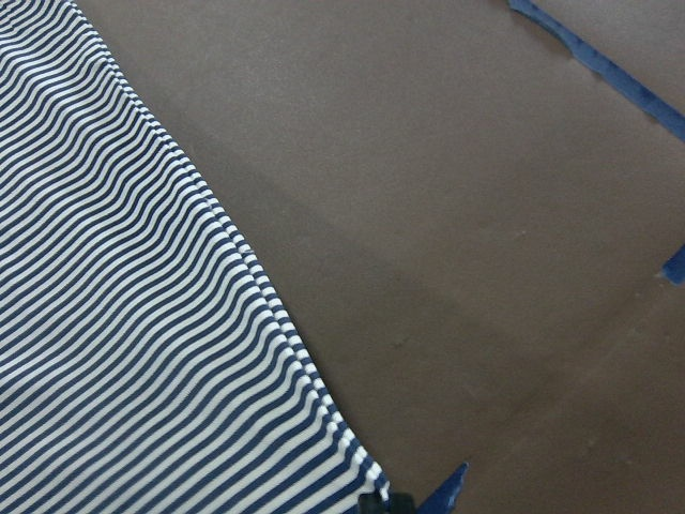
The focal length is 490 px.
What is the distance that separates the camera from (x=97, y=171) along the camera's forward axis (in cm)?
25.2

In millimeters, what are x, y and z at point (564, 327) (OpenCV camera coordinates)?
(95, 31, 214)

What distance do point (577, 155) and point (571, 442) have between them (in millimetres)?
128

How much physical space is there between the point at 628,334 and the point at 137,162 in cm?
23.9

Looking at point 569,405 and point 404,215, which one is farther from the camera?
point 404,215

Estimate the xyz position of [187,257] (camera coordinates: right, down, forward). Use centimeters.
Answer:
(-7.0, 0.1, 22.3)

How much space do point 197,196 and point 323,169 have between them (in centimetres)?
6.3

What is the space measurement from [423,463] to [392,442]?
0.01 m

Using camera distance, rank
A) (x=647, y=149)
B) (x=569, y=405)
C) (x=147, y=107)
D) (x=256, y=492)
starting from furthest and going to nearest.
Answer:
(x=147, y=107)
(x=647, y=149)
(x=569, y=405)
(x=256, y=492)

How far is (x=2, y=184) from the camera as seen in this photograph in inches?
10.20

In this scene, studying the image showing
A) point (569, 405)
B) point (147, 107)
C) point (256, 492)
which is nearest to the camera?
point (256, 492)

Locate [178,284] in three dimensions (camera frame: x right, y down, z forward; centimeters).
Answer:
(-7.4, 1.3, 22.2)

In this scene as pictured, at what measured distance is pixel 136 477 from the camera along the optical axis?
198mm

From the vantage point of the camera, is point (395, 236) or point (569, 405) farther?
point (395, 236)

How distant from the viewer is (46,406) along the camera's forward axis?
0.22 metres

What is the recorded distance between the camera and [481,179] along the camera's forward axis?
23.6 cm

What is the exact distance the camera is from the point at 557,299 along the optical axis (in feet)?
0.71

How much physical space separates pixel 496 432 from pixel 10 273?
9.40 inches

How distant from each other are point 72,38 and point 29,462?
0.22m

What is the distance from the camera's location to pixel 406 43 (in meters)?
0.26

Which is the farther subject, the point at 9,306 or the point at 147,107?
the point at 147,107

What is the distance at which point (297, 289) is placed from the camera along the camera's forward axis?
0.769 feet

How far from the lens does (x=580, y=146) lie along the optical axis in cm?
23.3
